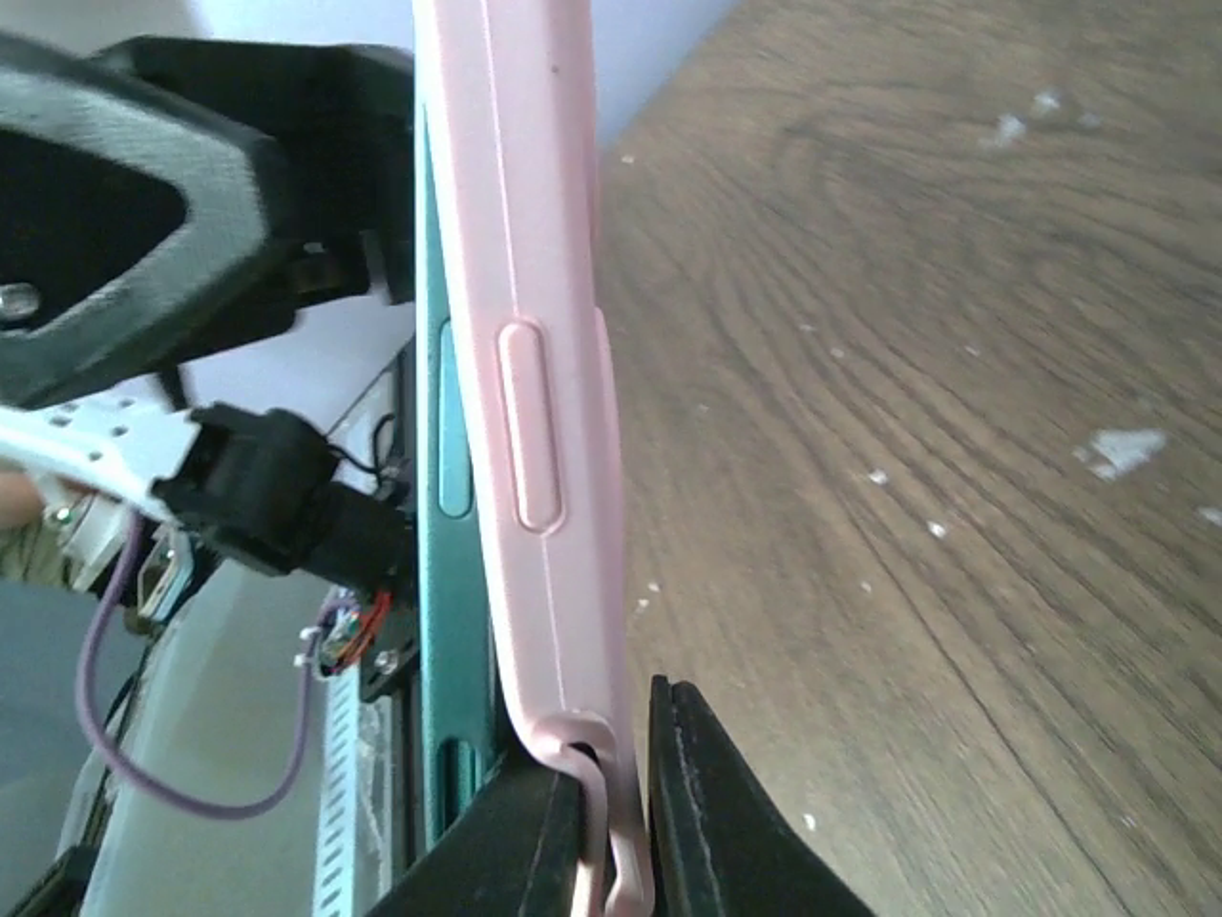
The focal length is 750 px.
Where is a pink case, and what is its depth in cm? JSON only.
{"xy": [506, 67], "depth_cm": 5.2}
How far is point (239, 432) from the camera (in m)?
0.421
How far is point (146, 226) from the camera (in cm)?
14.1
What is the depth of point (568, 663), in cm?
6.6
